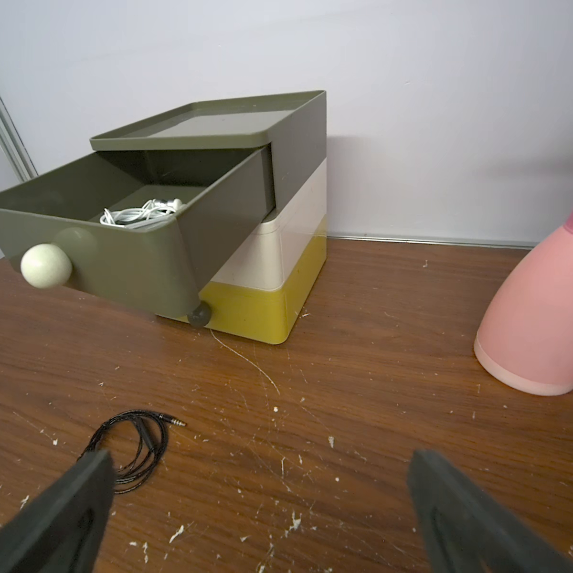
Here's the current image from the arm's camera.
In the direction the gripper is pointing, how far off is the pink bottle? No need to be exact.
roughly 16 cm
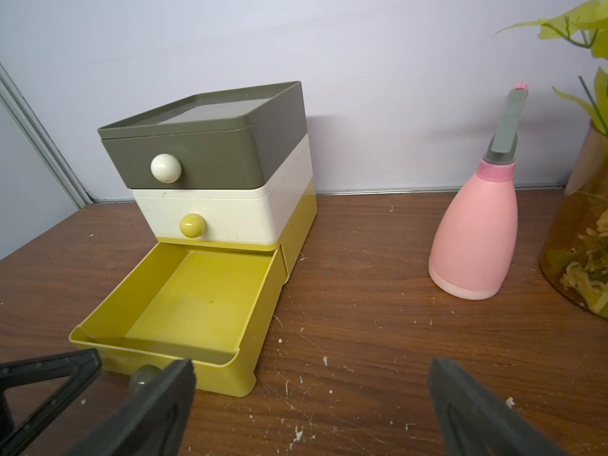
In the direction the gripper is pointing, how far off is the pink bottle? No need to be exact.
roughly 18 cm
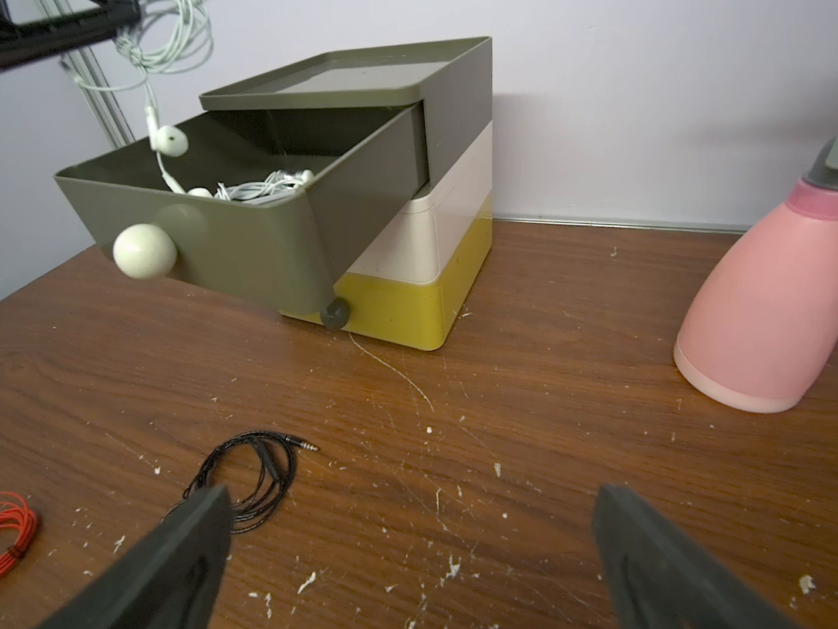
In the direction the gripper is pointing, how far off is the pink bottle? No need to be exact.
roughly 16 cm
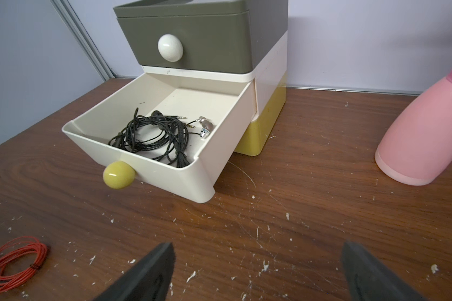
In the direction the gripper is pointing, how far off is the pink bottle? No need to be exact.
roughly 15 cm
